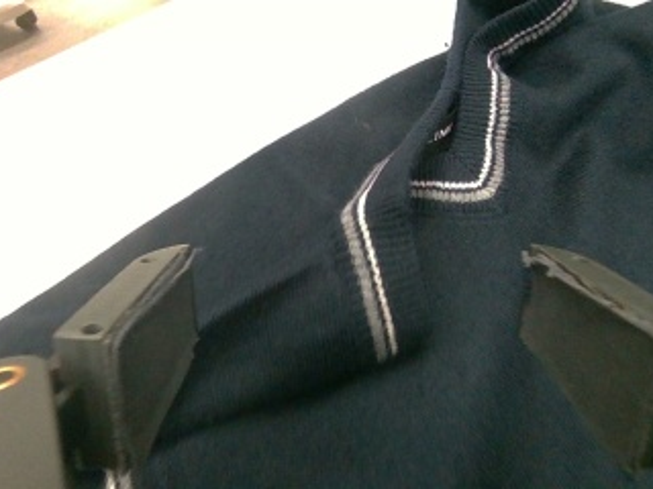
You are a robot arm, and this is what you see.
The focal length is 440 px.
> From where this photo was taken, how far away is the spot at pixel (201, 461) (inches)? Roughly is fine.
6 inches.
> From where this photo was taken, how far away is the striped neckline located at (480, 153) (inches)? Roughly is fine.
8 inches.
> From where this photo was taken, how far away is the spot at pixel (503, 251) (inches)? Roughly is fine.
7 inches.
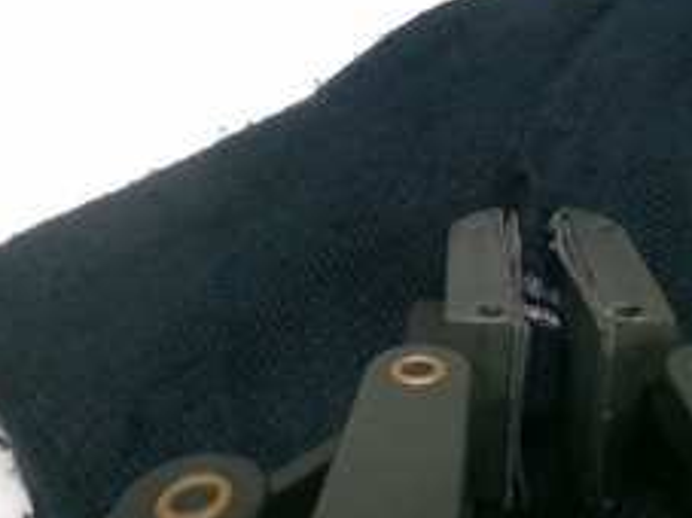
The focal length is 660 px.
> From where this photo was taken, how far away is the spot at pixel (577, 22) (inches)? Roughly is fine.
5 inches.
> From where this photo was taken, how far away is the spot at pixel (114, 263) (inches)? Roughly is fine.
4 inches.
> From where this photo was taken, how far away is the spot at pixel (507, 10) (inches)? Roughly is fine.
5 inches.
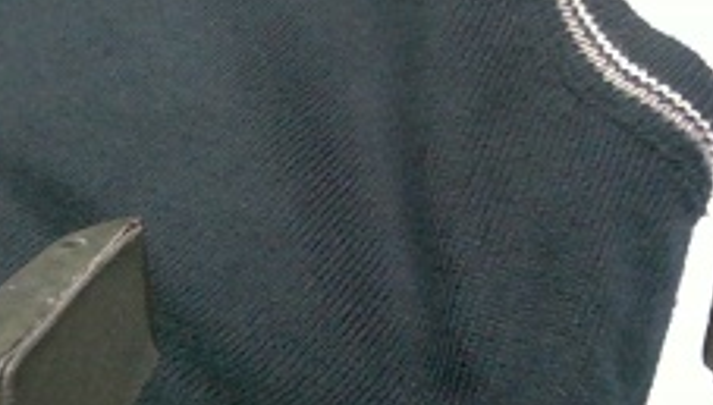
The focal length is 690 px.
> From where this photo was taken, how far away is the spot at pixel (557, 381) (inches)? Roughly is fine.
5 inches.
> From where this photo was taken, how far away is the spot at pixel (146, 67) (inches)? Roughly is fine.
7 inches.
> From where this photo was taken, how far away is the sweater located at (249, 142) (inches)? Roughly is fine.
6 inches.
